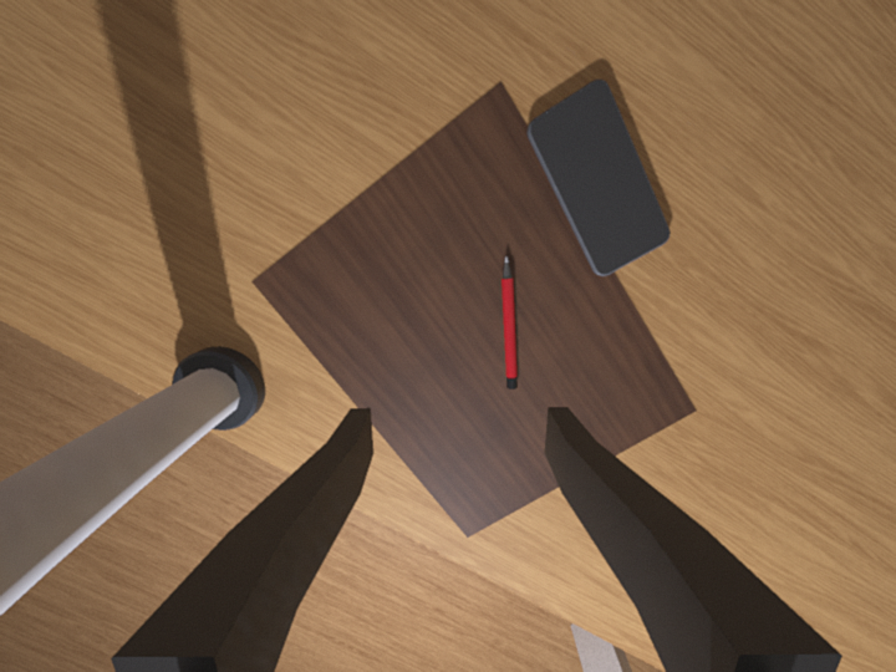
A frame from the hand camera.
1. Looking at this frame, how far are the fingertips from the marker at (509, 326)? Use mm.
242 mm
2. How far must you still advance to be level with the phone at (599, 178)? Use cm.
23.7 cm
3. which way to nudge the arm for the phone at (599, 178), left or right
right
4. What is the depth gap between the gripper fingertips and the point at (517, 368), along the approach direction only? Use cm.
24.5 cm
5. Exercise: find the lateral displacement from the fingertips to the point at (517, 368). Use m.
right 0.069 m
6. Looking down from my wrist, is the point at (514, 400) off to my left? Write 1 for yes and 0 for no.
0
